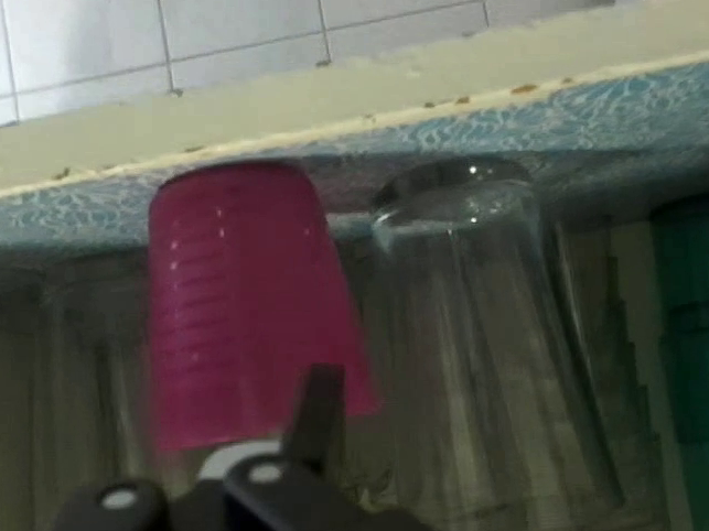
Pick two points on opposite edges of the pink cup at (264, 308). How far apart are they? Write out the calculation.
Physical size ≈ 6.5 cm
Opposite edges: (149, 335), (348, 290)
Apparent size = √((348 − 149)² + (335 − 290)²) = 204 px
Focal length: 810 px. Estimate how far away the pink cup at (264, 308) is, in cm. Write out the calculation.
Depth = focal length × physical size ÷ apparent size = 810 × 6.5 ÷ 204 = 25.8 cm
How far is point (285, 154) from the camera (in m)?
0.257
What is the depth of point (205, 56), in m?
0.548
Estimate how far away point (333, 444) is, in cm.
13.2
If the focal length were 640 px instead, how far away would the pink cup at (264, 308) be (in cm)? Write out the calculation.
Depth = focal length × physical size ÷ apparent size = 640 × 6.5 ÷ 204 = 20.4 cm
